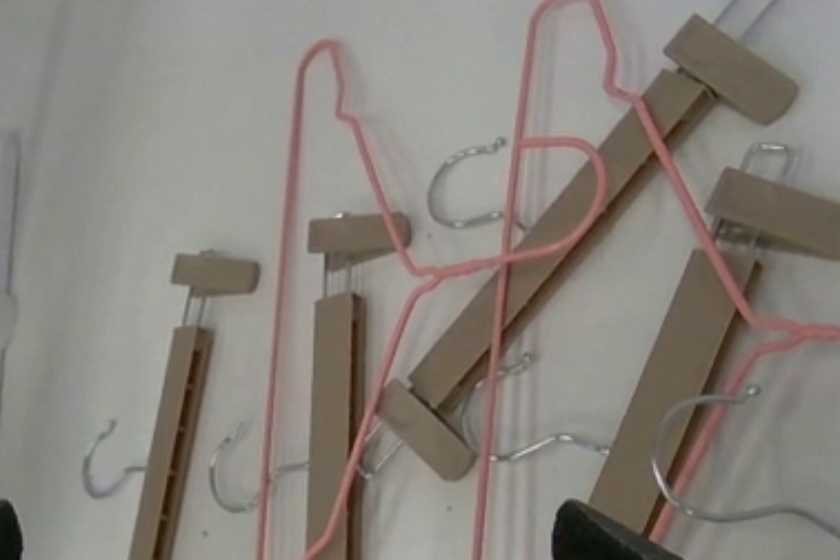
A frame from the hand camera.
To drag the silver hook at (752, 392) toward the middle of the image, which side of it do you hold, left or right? Left.
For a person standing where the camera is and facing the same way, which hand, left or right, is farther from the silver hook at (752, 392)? Left.
